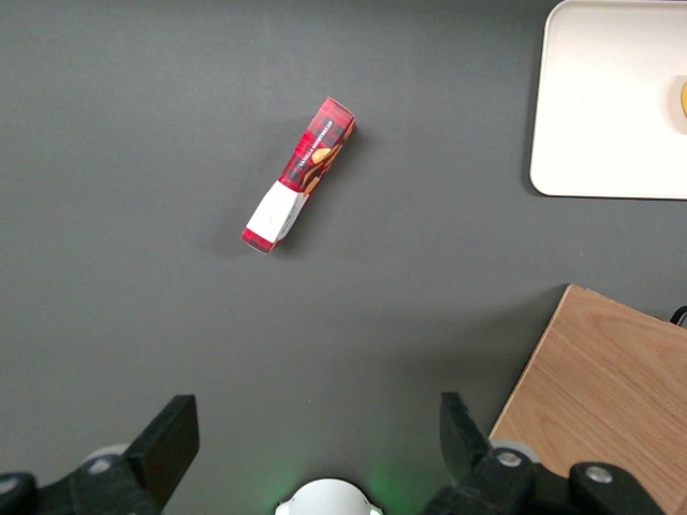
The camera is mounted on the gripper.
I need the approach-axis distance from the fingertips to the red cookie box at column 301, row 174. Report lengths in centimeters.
36.1 centimeters
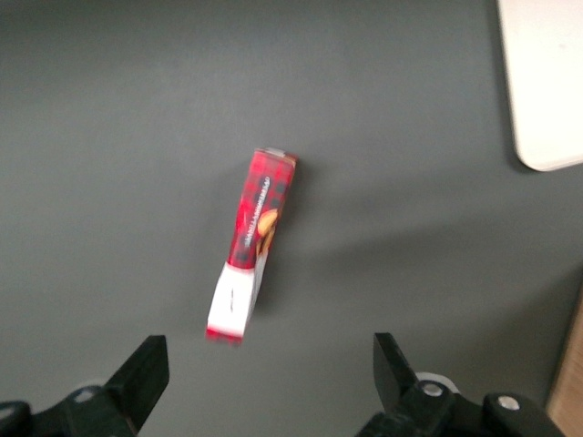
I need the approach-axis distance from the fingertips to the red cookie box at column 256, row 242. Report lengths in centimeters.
18.2 centimeters
